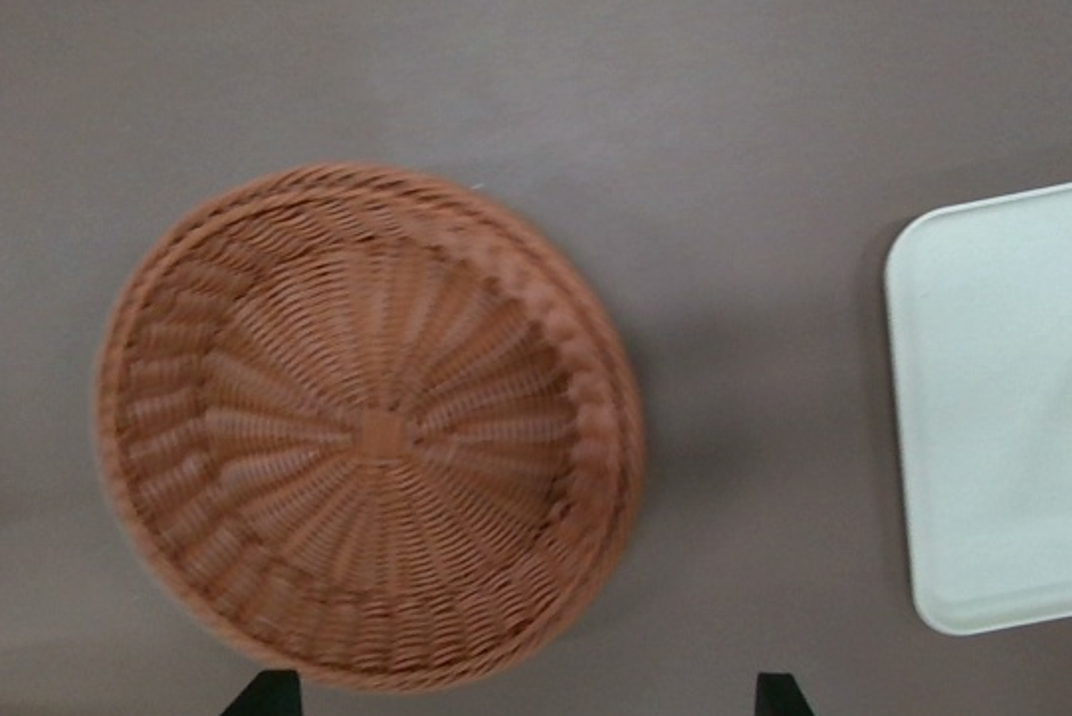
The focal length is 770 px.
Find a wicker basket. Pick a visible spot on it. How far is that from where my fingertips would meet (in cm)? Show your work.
Where the fingertips would meet: at (534, 683), depth ~ 16.3 cm
Wicker basket: at (373, 431), depth ~ 44.9 cm
Ahead = object depth - fingertip depth = 44.9 - 16.3 = 28.6 cm
Right of the fingertips ~ -11.6 cm
Down from the fingertips ~ -5.6 cm
Distance = sqrt(ahead**2 + right**2 + down**2) = sqrt(28.6**2 + (-11.6)**2 + (-5.6)**2) = 31.4 cm
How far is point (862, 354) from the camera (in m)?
0.448
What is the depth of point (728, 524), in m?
0.479
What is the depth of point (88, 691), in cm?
51.4
